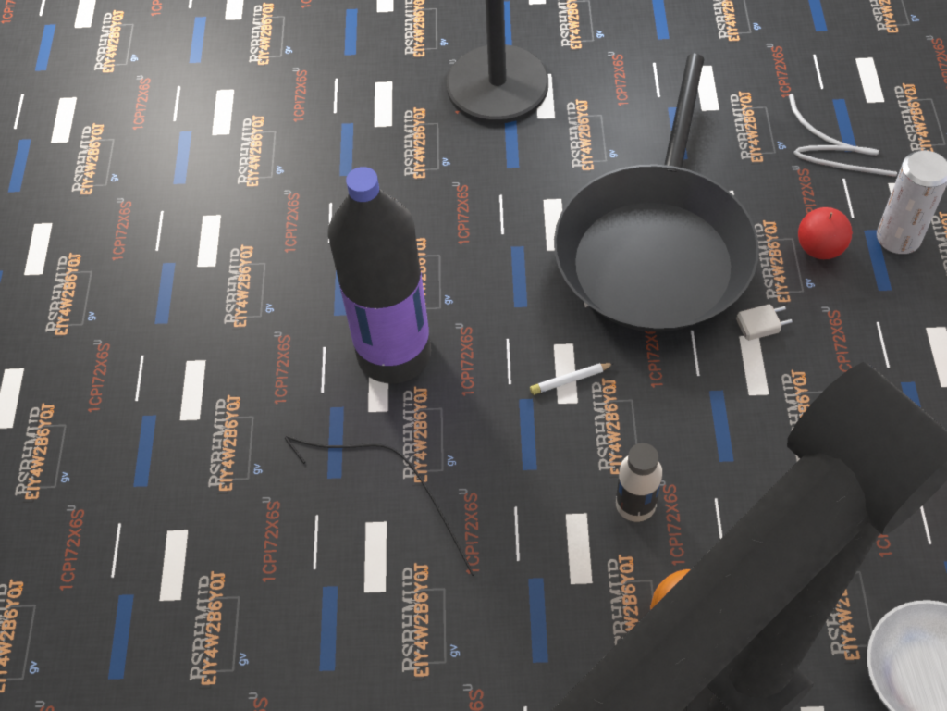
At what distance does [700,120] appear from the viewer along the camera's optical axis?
1.611 metres

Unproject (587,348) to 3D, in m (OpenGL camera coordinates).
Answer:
(0.133, 0.008, -1.435)

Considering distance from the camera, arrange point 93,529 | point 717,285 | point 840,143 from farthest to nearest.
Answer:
point 840,143, point 717,285, point 93,529

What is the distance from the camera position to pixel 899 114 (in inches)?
63.09

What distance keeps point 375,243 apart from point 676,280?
0.428m

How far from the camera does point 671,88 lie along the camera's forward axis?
5.392 feet

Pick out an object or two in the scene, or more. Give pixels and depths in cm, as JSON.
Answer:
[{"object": "pen", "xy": [569, 378], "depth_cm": 140.4}]

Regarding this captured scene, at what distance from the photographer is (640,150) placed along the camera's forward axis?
158.9 centimetres

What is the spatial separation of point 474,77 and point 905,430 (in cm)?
107.0

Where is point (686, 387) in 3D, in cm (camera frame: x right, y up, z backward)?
(24.2, -3.6, -140.2)

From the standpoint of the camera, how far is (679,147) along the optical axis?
1.525m

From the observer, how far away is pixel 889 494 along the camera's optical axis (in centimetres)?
68.9

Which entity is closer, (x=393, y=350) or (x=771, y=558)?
(x=771, y=558)

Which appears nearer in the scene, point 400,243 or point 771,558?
point 771,558

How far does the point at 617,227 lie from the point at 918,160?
35.5cm

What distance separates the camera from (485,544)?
1.312 m

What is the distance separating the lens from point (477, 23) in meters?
1.723

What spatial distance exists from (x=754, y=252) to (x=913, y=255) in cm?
20.4
